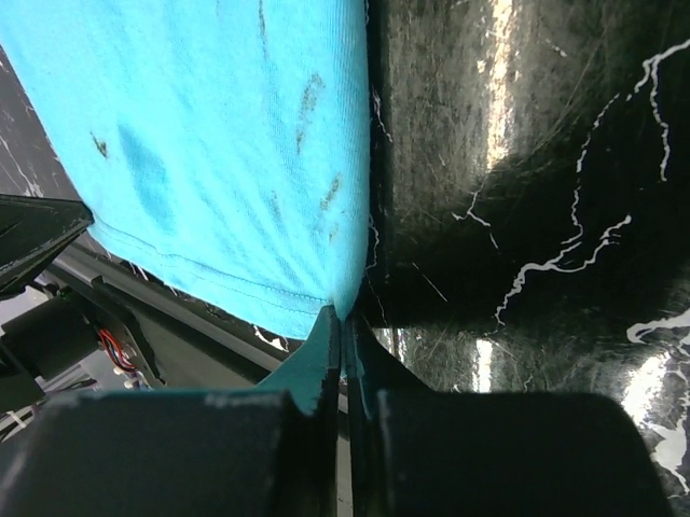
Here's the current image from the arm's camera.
From the viewpoint of this photo, the spot at (304, 106) is 11 centimeters away.
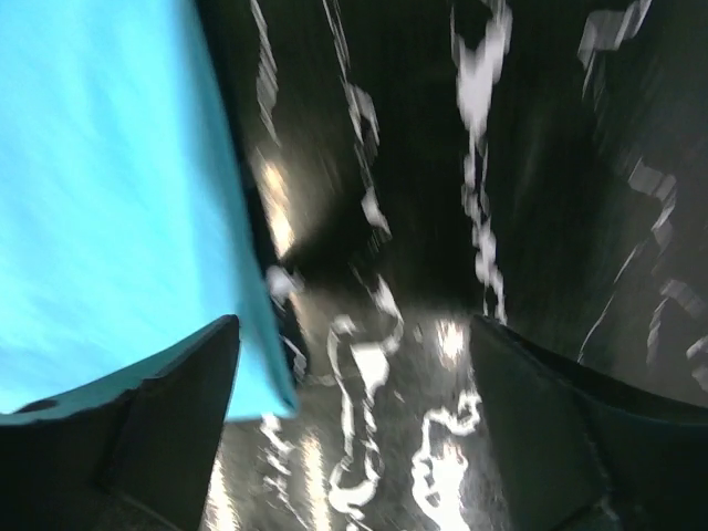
From the viewpoint of this photo, the spot at (204, 32) is 14 centimeters away.
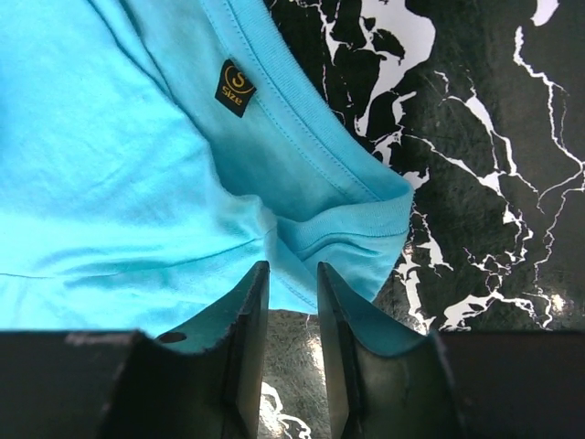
From the viewpoint of this photo, the spot at (555, 189) is 15 centimeters away.
